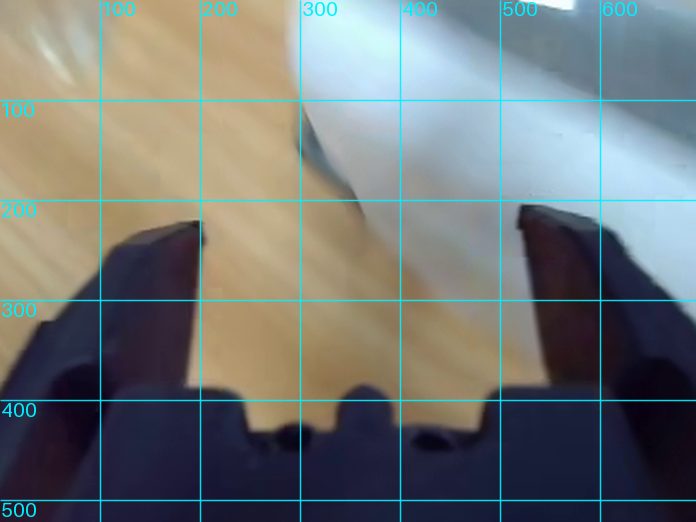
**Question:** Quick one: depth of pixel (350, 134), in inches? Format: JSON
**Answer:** {"value_in": 9.2}

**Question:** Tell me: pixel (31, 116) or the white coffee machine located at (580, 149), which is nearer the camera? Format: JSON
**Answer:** {"value": "white coffee machine located at (580, 149)"}

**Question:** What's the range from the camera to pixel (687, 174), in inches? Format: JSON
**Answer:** {"value_in": 6.0}

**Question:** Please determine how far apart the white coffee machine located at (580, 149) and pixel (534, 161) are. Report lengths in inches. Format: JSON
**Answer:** {"value_in": 0.6}

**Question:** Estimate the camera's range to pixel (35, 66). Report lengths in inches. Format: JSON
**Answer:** {"value_in": 19.3}

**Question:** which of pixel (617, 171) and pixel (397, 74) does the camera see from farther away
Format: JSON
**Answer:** {"value": "pixel (397, 74)"}

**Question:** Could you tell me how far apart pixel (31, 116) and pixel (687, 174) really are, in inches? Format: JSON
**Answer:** {"value_in": 19.0}

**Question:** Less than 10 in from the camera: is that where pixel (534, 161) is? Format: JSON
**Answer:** {"value": true}

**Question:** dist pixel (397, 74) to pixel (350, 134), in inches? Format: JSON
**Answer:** {"value_in": 1.8}

